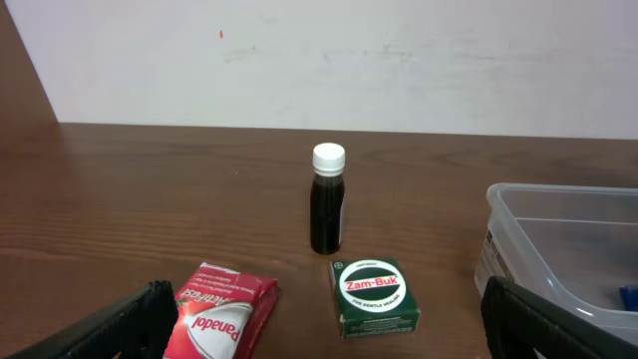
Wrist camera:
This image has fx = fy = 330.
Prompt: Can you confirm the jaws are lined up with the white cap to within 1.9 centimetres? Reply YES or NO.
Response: NO

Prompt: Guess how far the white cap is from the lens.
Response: 29.0 centimetres

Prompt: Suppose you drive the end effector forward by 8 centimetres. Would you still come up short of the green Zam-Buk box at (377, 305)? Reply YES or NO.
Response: YES

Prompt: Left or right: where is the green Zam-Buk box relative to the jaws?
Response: right

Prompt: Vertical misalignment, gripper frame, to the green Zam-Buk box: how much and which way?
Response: 13.3 centimetres down

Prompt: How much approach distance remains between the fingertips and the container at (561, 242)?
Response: 17.2 centimetres

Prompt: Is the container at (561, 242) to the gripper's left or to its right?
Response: right

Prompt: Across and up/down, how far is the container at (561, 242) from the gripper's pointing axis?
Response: 22.4 centimetres right; 11.1 centimetres down

